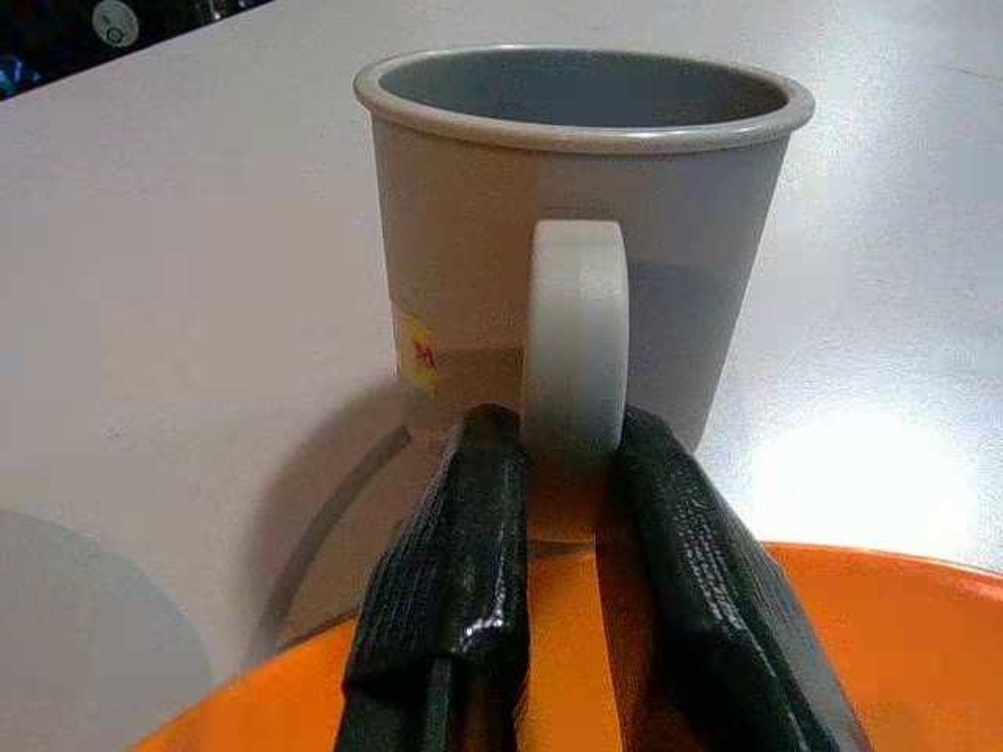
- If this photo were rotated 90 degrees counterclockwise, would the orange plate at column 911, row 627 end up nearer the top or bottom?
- top
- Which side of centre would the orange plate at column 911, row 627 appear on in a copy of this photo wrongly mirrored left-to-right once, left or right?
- left
